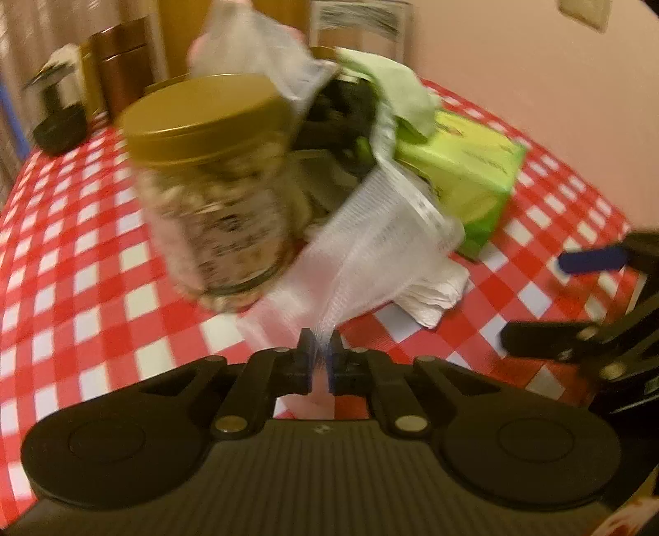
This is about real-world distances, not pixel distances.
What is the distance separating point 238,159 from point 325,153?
87mm

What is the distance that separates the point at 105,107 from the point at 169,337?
1.593 feet

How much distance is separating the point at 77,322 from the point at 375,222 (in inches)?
9.57

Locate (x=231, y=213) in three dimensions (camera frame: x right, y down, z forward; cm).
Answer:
(-4.7, -2.5, 15.3)

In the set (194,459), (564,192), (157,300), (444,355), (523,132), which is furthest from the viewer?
(523,132)

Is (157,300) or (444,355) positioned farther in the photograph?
(157,300)

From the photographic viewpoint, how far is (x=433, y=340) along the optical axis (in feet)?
0.626

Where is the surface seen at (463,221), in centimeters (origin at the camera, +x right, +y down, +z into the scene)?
(10.6, -3.0, 21.1)

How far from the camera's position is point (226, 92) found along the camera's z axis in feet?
0.462

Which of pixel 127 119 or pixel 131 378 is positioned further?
pixel 131 378

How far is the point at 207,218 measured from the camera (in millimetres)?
149

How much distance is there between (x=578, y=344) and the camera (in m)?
0.091

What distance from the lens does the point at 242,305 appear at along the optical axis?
0.680 feet

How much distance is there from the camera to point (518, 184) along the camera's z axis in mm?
313

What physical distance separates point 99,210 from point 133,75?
282mm

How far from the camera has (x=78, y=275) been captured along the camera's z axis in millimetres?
221

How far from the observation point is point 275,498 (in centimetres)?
3.9
